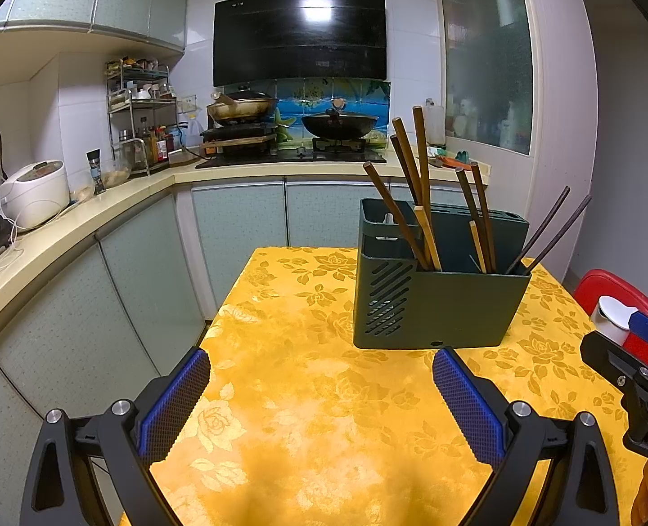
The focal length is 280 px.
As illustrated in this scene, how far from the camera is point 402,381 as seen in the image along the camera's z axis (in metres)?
0.28

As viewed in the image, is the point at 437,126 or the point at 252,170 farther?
the point at 437,126

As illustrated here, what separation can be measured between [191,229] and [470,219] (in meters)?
1.03

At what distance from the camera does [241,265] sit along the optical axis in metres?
1.10

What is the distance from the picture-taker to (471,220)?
27.7 centimetres

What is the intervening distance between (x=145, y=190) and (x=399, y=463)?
94.9cm

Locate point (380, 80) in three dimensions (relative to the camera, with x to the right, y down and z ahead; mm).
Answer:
(274, -877, 1098)

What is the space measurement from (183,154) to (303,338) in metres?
1.17

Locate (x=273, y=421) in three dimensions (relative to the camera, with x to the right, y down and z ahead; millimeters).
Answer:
(-49, 155, 238)

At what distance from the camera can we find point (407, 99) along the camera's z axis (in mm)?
1239

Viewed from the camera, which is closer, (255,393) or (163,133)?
(255,393)

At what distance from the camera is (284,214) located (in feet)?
3.26

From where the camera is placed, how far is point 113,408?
58 mm

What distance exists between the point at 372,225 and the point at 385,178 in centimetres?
74.5

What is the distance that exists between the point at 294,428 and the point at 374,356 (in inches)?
5.13

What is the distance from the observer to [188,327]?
3.604 ft

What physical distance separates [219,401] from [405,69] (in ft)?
5.16

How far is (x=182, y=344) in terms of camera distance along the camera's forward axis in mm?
1032

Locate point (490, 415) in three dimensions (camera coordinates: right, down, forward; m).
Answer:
(0.050, 0.045, 0.062)

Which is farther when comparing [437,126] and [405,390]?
[437,126]

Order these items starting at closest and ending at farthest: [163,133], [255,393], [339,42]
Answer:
[255,393] < [339,42] < [163,133]

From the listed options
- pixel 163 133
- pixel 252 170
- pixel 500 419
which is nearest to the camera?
pixel 500 419

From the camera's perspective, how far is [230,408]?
24.6 cm
